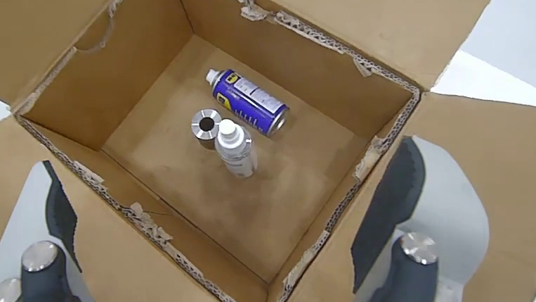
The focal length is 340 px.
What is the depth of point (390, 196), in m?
0.089
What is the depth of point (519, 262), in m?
0.173
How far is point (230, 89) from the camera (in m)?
0.422
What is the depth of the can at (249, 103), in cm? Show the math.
Actual span ≈ 11.8 cm
Opposite edges: (206, 74), (282, 125)
Apparent span = √((282 − 206)² + (125 − 74)²) = 92 px
Depth = focal length × actual span / apparent span = 340 × 11.8 / 92 = 43.6 cm
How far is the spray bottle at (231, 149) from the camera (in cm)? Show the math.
Actual span ≈ 3.6 cm
Opposite edges: (218, 154), (252, 142)
Apparent span = √((252 − 218)² + (154 − 142)²) = 36 px
Depth = focal length × actual span / apparent span = 340 × 3.6 / 36 = 34.0 cm
